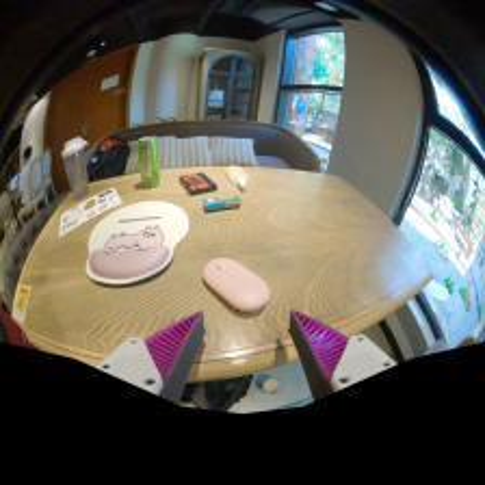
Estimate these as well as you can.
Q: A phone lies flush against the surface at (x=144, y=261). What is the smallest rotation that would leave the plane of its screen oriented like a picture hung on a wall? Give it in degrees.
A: 77°
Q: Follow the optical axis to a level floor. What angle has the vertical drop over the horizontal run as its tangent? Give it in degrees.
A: 41°
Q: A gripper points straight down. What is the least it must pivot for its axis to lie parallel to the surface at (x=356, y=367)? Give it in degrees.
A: 49°
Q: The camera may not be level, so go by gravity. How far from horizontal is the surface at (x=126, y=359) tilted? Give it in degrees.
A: 38°
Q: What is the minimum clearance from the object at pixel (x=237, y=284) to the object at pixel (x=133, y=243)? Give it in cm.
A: 6.2 centimeters
